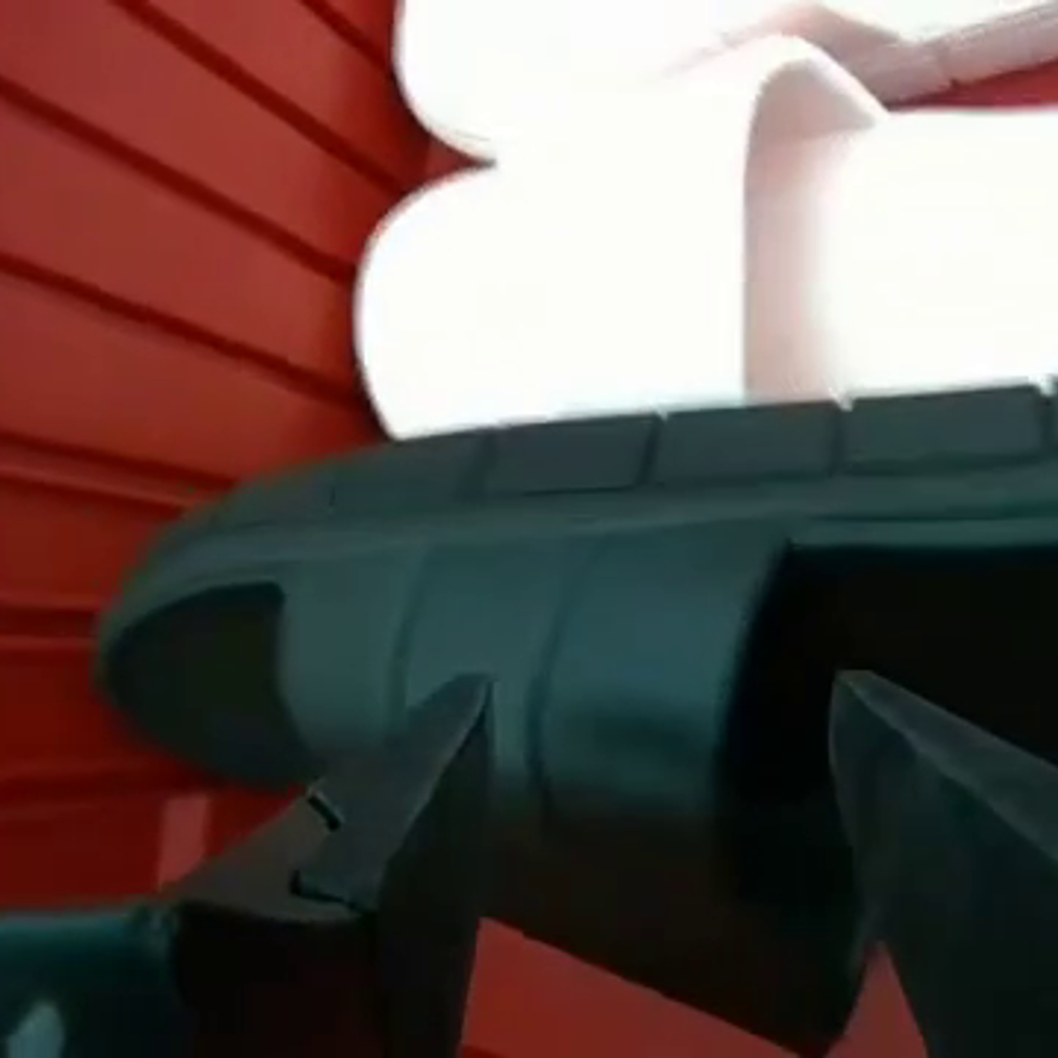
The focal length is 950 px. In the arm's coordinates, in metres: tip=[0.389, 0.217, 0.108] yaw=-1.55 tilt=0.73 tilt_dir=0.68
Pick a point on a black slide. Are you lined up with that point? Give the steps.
Black slide: pixel (601, 636)
Where the gripper would land, going straight down: (713, 708)
Gap right in the picture: about -0.016 m
Gap up in the picture: about 0.010 m
Picture right, in the arm's axes = (cos(yaw), sin(yaw)) = (cos(-1.55), sin(-1.55)) = (0.021, -1.000)
Picture up, in the arm's axes = (-sin(yaw), cos(yaw)) = (1.000, 0.021)
Move = gap right * picture right + gap up * picture up = -0.016 * (0.021, -1.000) + 0.010 * (1.000, 0.021) = (0.010, 0.016) m
New position = tip + move = (0.389, 0.217) + (0.010, 0.016) = (0.399, 0.233) m
Length of the move = sqrt(0.010^2 + 0.016^2) = 0.019 m
Lined up (within 0.02 m)? 0.019 < 0.02, so yes
